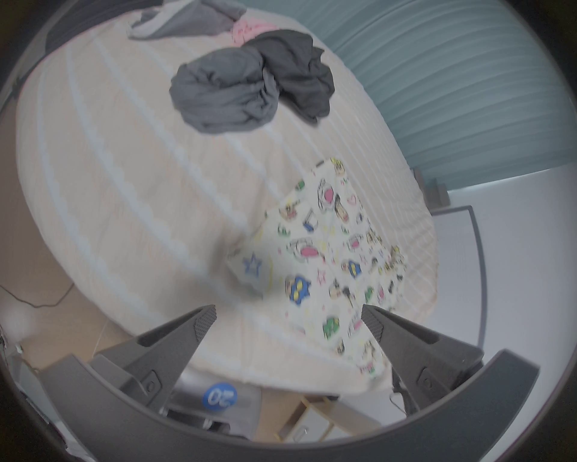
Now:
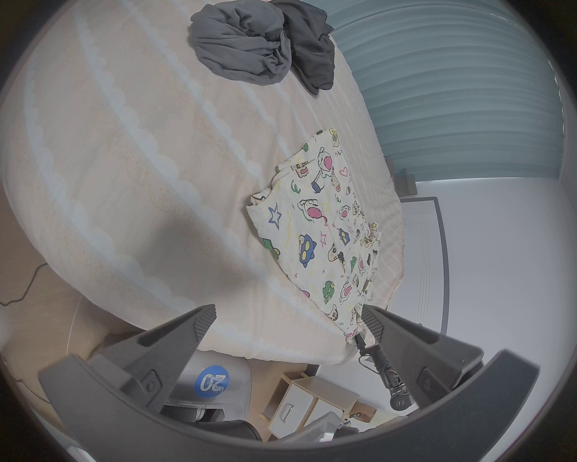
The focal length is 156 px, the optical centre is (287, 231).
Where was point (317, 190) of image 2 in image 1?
[310, 229]
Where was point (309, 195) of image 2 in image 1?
[301, 235]
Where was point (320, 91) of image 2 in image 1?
[319, 119]
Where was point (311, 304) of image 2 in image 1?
[309, 339]
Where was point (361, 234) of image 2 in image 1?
[380, 261]
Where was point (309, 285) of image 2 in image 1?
[304, 322]
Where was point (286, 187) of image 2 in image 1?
[271, 232]
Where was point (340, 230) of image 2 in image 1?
[349, 262]
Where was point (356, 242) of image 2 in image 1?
[373, 271]
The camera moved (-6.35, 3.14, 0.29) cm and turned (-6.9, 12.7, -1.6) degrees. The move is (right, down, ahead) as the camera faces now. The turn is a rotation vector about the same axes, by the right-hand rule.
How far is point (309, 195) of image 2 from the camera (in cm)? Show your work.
Match in image 1: (301, 235)
Lens distortion: small
Without the rotation = (301, 235) rotated by (6.9, -12.7, 1.6) degrees = (266, 216)
Parallax in x = 266 − 309 = -43 px
Pixels from centre = 266 − 287 = -21 px
Depth = (focal length × move right − pixels from centre × move ahead) ÷ parallax = (156 × (-6.35) − (-21) × 0.29) ÷ (-43) = (-990.6 − (-6.09)) ÷ (-43) = -984.51 ÷ (-43) = 22.9 cm
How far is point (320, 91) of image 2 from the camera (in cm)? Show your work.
Match in image 1: (319, 119)
Lens distortion: too large to triangulate
Estimated depth ≈ 32.4 cm
